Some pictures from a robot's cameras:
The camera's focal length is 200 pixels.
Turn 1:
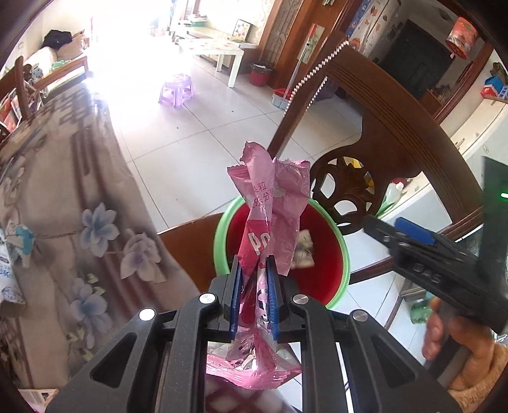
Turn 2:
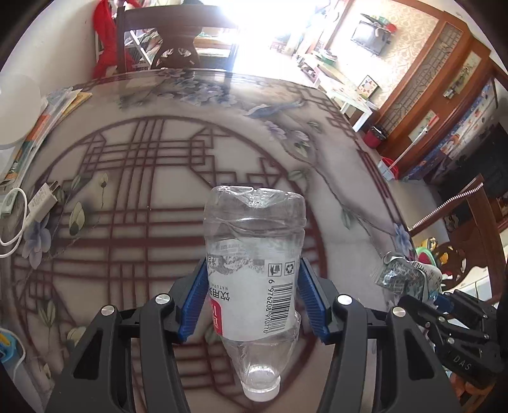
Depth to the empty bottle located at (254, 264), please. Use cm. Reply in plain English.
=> It's roughly 7.7 cm from the lens.
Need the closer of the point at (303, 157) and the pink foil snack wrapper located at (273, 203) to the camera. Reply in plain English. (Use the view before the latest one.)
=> The nearer one is the pink foil snack wrapper located at (273, 203).
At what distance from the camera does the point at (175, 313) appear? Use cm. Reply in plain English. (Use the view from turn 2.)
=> About 6.8 cm from the camera.
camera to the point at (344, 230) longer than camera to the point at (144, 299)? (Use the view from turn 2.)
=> yes
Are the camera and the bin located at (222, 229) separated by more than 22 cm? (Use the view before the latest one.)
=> yes
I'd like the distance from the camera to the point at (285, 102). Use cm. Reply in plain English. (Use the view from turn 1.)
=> 161.2 cm or so.
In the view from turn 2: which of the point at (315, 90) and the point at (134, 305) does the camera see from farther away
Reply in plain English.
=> The point at (315, 90), it's more distant.
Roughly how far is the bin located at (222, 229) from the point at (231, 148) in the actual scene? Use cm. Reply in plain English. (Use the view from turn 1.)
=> Straight line: 108.0 cm.
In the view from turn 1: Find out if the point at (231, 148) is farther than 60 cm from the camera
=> yes
